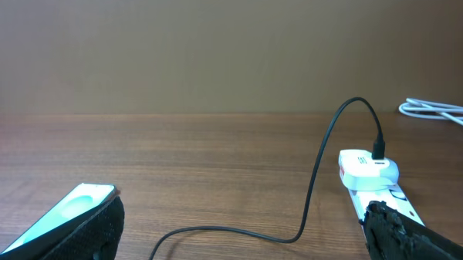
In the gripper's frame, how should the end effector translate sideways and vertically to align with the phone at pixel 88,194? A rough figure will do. 237 millimetres to the left and 186 millimetres down
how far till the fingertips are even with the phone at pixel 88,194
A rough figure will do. approx. 221 millimetres
